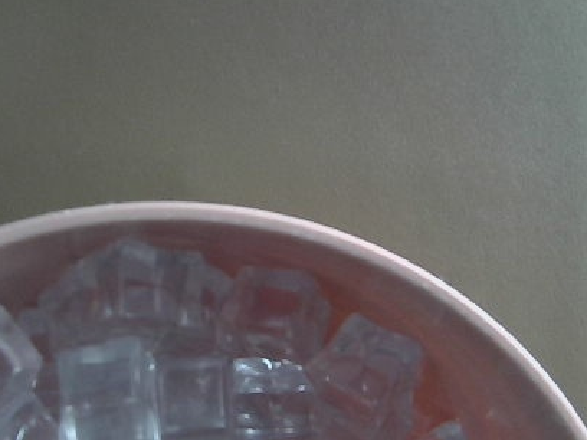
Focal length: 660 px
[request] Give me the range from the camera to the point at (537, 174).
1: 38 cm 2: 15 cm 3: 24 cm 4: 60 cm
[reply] 3
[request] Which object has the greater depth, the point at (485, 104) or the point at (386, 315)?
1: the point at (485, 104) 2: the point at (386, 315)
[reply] 1
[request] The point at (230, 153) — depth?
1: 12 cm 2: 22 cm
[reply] 2
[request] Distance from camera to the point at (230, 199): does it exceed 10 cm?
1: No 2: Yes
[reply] 2
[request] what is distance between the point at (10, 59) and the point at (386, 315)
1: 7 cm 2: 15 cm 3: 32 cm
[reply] 2
